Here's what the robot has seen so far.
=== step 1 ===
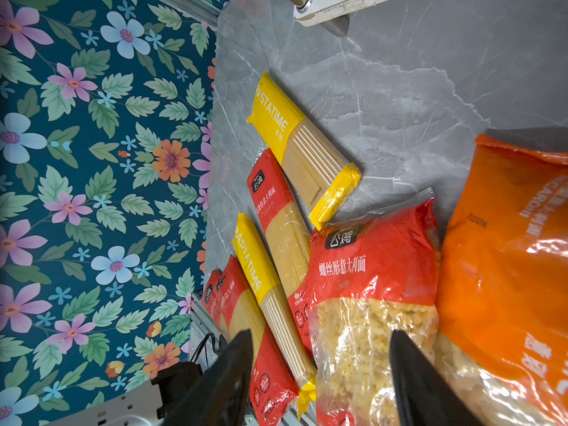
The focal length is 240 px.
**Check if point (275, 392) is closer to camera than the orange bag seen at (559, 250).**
No.

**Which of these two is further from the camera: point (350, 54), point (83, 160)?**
Point (83, 160).

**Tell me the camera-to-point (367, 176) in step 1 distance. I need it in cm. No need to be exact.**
28 centimeters.

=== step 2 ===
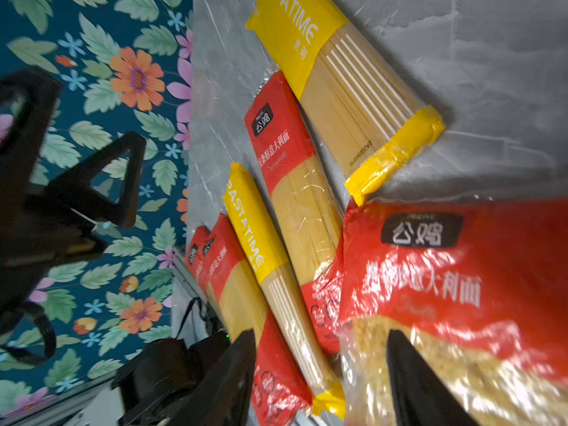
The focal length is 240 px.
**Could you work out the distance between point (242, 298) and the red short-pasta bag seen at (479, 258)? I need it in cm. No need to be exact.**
28 centimeters.

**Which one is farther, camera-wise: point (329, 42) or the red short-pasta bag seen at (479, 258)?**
Point (329, 42).

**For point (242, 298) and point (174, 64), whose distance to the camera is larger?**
Point (174, 64).

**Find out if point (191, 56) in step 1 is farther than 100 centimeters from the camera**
No.

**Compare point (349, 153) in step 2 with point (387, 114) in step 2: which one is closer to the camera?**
Point (387, 114) in step 2.

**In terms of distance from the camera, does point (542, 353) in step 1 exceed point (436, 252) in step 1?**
No.

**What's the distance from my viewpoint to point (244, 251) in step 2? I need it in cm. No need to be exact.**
35 centimeters.

